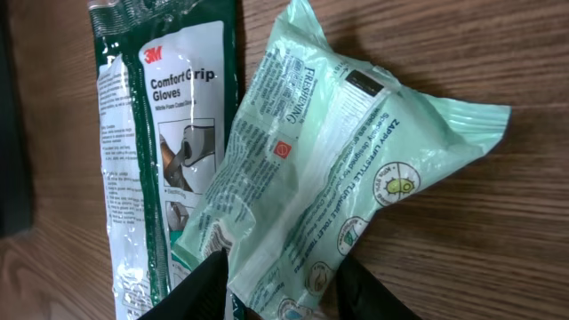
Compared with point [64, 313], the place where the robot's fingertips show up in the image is higher.
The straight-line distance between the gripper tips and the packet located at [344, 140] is 1.8in.
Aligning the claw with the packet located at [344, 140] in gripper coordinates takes 0.8in to the right and 1.5in up.
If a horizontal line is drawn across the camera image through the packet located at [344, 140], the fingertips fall below it.
